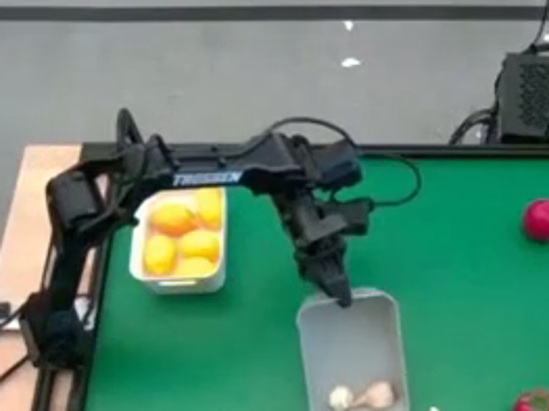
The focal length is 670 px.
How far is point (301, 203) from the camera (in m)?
0.901
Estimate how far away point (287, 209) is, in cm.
90.5
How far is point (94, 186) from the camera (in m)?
0.759
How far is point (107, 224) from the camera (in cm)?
73.7
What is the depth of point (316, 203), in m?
0.908
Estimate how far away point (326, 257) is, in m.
0.884
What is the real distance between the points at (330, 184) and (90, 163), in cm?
31.7
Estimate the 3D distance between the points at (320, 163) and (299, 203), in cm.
6.1
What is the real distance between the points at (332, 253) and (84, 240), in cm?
30.7
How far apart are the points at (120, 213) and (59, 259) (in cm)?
11.9
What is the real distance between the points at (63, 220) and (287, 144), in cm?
28.7
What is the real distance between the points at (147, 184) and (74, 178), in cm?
8.5
